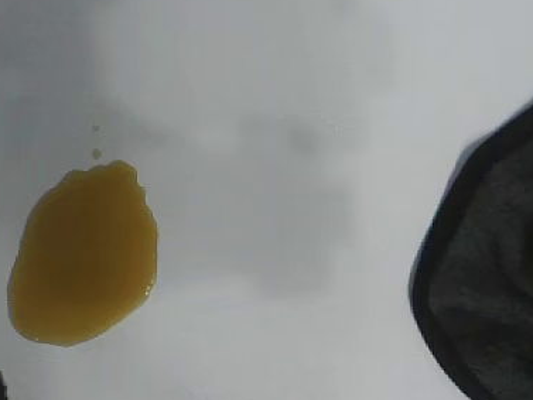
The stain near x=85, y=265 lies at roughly 10.5 inches from the camera.
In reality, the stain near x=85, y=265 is 2.0 inches wide.
